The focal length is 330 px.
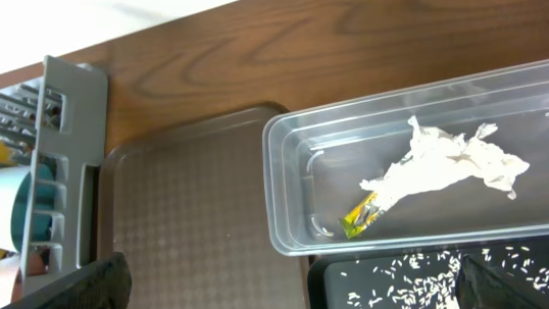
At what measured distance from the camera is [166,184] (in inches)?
18.56

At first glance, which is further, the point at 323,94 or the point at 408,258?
the point at 323,94

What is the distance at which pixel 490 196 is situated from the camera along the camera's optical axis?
12.85 inches

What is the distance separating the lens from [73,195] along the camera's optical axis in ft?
1.527

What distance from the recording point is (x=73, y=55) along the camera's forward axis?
60.8 cm

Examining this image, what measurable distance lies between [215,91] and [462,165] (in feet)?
1.090

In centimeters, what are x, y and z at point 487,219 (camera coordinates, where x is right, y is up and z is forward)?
(21.6, -6.6, 32.3)

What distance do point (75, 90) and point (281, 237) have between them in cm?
40.0

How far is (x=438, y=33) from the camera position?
39.1 cm

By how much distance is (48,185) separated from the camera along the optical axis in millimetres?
442

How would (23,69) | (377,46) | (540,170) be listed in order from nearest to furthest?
(540,170), (377,46), (23,69)

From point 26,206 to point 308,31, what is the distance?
1.387 feet

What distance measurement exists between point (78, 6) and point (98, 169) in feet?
0.808

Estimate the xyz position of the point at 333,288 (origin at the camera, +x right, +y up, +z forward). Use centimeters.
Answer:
(6.6, -14.9, 36.1)

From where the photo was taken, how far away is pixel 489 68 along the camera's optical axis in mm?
362

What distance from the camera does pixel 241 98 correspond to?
18.28 inches

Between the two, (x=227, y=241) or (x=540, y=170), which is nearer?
(x=540, y=170)

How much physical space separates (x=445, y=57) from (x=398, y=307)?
287 millimetres

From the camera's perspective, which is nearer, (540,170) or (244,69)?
(540,170)

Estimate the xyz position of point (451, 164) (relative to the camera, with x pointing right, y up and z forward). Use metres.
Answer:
(0.168, -0.010, 0.305)

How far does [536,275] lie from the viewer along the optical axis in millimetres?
298

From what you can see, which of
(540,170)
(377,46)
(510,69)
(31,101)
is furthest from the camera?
(31,101)

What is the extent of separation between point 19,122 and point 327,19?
480mm
